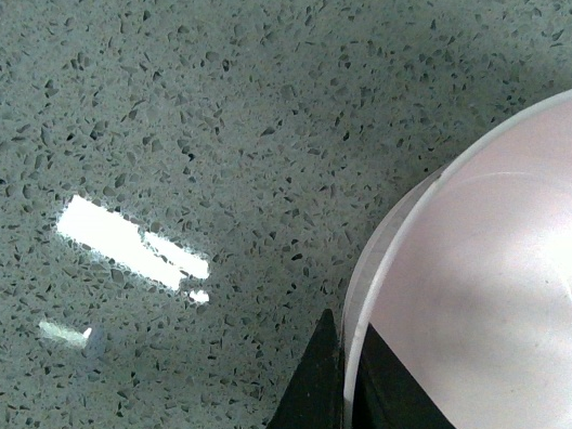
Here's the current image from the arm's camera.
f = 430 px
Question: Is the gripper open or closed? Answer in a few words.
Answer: Nearly closed, around the rim.

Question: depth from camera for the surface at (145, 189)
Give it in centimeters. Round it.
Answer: around 12 centimeters

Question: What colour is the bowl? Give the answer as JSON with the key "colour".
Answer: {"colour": "pale pink"}

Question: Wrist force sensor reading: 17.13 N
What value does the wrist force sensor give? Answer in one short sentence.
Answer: The wrist force sensor reads 17.13 N.

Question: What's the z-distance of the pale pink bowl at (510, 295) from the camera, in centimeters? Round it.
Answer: around 13 centimeters

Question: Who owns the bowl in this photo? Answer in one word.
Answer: Unknown

